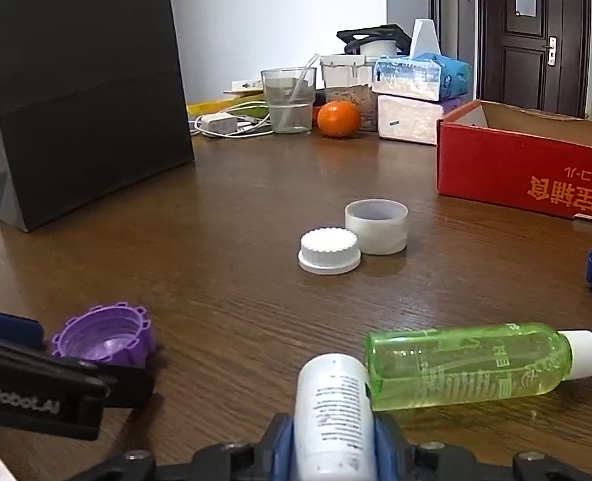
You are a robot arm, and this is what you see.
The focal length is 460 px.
Where along the depth axis is the surface at [491, 154], counting from the camera? Round it. Write numbers in words.
thirty-eight centimetres

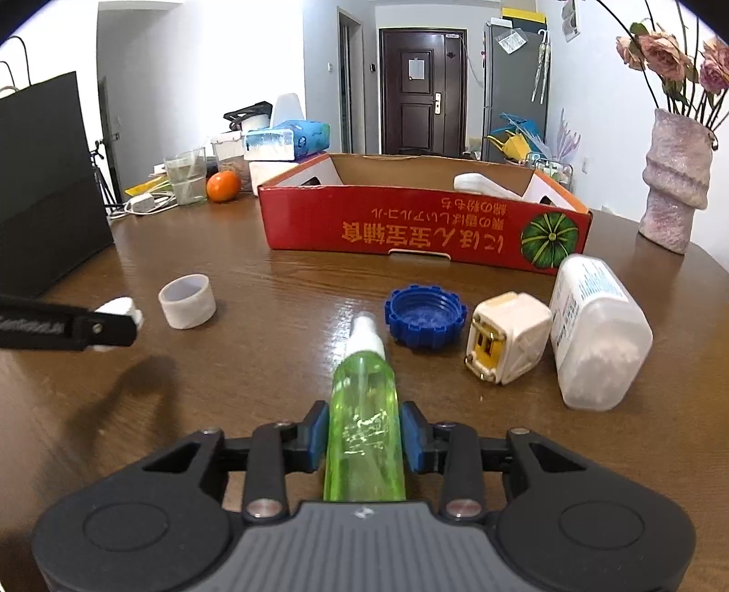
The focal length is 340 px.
Where along the depth axis is the surface at [637, 313], counting from the camera? Round it. Write numbers in words.
fourteen centimetres

